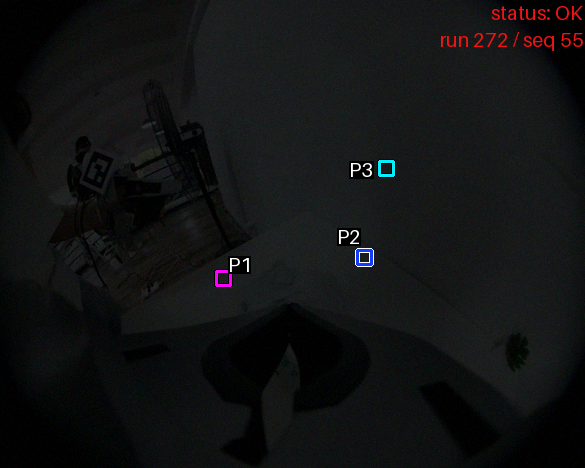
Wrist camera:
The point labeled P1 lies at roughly 25.6 cm from the camera.
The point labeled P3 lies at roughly 19.8 cm from the camera.
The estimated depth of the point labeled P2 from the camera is 27.9 cm.
